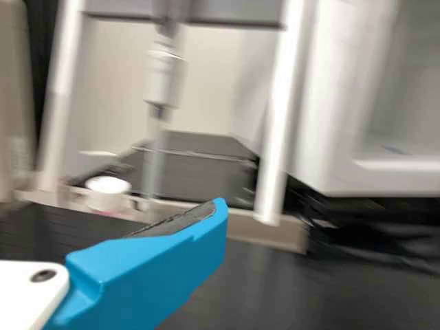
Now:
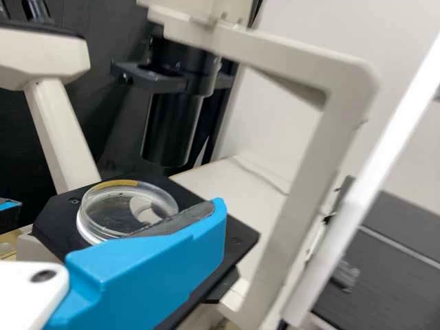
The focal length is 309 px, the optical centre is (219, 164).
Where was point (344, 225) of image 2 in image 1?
[52, 112]
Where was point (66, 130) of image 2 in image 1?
out of view
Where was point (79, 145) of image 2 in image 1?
out of view
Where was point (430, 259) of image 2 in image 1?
[200, 155]
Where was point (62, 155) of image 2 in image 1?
out of view
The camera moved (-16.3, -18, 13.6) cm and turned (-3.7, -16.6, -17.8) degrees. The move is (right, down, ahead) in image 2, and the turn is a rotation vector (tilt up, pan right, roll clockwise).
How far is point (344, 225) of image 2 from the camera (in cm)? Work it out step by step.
Match in image 1: (52, 112)
Lens distortion: small
Without the rotation = (52, 112) rotated by (3.7, 16.6, 17.8) degrees = (176, 65)
Parallax in x = 176 - 344 = -168 px
Pixels from centre = 176 - 219 = -43 px
Depth = (focal length * move right - pixels from centre * move ahead) / parallax = (309 * (-16.3) - (-43) * 13.6) / (-168) = (-5036.7 - (-584.8)) / (-168) = -4451.9 / (-168) = 26.5 cm
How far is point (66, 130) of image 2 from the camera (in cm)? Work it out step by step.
Match in image 1: out of view, so can't triangulate
Depth: about 33.1 cm
